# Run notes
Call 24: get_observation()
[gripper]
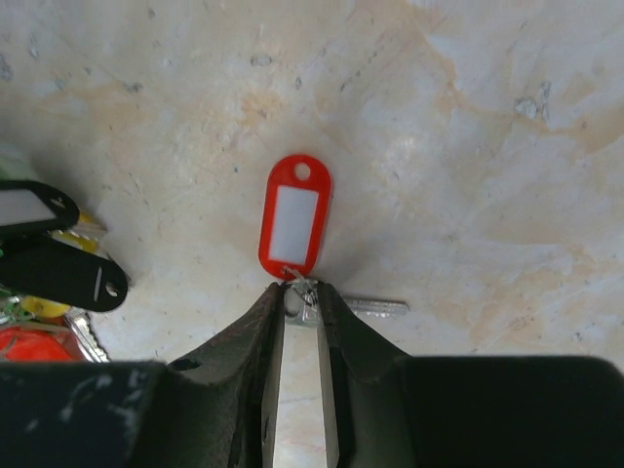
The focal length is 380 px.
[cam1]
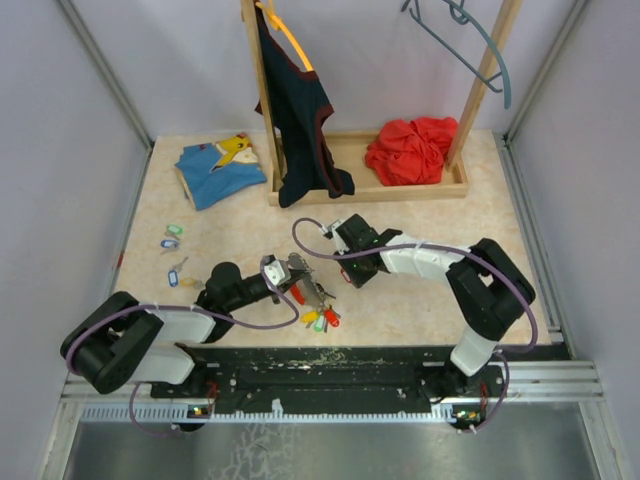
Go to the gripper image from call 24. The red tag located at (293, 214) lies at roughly 139 millimeters from the camera.
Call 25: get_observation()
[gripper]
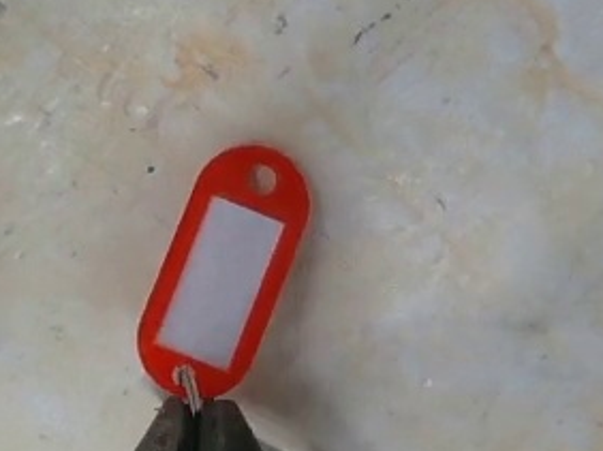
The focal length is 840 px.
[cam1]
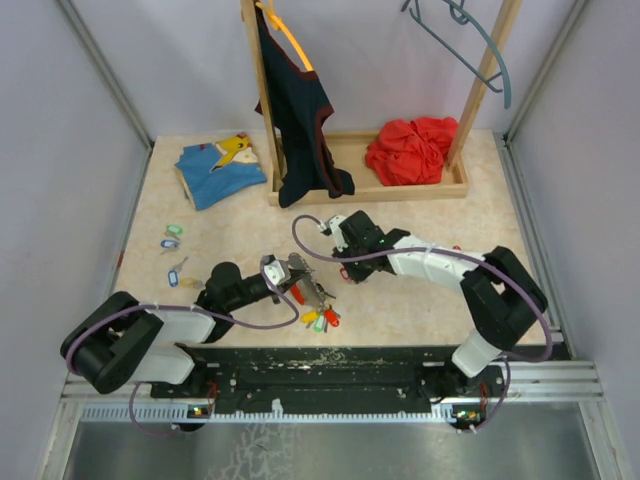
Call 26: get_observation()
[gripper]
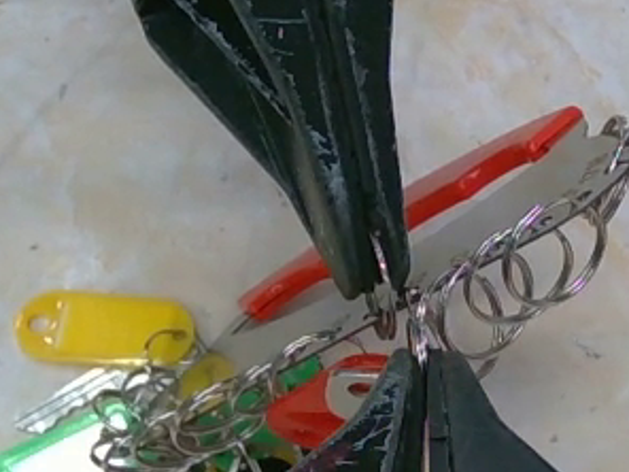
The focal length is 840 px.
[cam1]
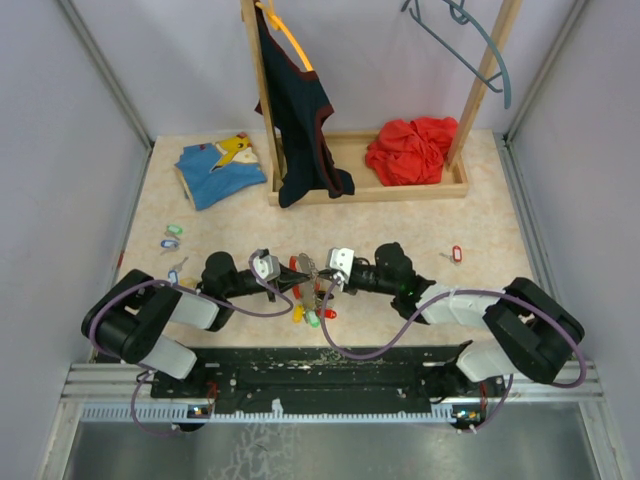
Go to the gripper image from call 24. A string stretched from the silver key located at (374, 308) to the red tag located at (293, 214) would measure 53 millimeters.
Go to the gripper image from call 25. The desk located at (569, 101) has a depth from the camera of 159 millimeters.
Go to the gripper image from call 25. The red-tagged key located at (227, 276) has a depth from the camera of 153 millimeters.
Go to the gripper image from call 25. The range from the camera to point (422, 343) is 171 millimeters.
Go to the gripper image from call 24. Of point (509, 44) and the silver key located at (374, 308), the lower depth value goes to point (509, 44).
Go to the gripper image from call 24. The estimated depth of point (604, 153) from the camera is 127 millimeters.
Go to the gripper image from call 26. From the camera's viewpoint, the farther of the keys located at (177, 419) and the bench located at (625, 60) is the bench.
